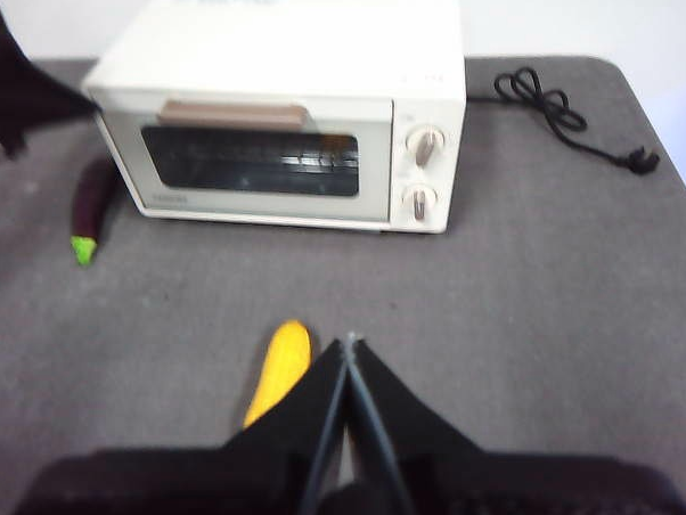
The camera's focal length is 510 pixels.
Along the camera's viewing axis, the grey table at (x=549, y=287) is 56.3 centimetres out.
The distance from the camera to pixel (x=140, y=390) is 49.7 centimetres.
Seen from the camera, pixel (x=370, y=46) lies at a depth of 51.1 centimetres.
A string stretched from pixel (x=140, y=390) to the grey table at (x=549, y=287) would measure 43.5 centimetres.
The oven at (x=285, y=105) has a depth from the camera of 47.2 centimetres.
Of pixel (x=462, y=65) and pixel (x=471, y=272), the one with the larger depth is pixel (x=471, y=272).
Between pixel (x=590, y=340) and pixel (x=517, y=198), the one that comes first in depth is pixel (x=590, y=340).
